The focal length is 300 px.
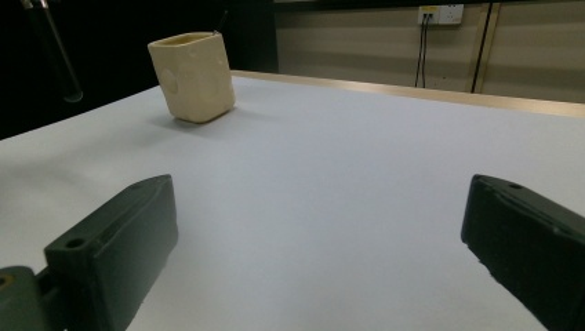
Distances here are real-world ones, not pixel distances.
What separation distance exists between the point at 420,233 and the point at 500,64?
1.37m

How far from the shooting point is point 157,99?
55.0 cm

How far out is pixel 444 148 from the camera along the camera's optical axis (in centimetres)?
30.1

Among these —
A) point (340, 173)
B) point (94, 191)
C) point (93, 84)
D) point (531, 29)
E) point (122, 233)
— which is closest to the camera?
point (122, 233)

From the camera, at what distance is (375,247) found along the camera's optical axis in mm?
206

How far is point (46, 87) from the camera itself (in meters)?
0.71

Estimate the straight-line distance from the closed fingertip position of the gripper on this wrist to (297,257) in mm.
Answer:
111

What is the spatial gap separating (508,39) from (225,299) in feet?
4.80

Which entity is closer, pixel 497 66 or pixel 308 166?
pixel 308 166

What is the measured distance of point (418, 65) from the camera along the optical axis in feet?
4.53

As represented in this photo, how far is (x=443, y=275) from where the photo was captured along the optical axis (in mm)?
183

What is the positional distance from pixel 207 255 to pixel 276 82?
399 millimetres

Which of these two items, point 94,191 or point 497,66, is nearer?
point 94,191

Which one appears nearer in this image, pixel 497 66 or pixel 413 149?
pixel 413 149

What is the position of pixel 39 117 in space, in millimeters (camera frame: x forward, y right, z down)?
(713, -606, -113)

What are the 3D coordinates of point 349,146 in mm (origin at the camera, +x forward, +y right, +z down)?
(327, 63, -20)

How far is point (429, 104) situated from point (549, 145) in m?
0.14

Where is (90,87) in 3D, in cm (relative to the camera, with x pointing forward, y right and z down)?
(77.8, -52.7, -20.2)

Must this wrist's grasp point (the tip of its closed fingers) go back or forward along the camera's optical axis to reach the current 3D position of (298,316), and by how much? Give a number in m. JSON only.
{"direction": "forward", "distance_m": 0.059}

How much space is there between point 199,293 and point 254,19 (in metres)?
1.26

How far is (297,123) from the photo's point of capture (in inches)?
15.41

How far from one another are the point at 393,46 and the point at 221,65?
1220 mm

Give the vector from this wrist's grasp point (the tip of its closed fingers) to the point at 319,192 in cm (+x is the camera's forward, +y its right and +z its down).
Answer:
(15.3, 1.5, 1.8)

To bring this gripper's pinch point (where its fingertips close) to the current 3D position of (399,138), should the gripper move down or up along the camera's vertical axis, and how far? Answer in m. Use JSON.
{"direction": "up", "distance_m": 0.035}

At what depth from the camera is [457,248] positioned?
19.8cm

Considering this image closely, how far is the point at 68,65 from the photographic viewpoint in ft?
0.88

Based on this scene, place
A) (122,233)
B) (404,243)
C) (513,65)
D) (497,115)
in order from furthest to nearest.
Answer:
(513,65), (497,115), (404,243), (122,233)
